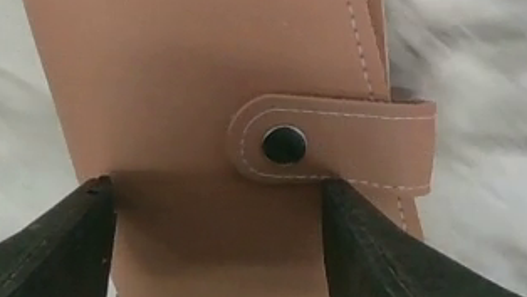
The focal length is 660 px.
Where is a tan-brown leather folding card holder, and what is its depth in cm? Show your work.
Location: (212, 37)
Opposite edges: (81, 178), (386, 77)
Size in pixels = √((386 - 81)² + (178 - 77)²) = 321 px
True size ≈ 7.2 cm
Depth = focal length · true size / size in pixels = 660 · 7.2 / 321 = 14.8 cm
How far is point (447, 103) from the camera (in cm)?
15.4
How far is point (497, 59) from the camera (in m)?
0.149
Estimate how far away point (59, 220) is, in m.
0.118
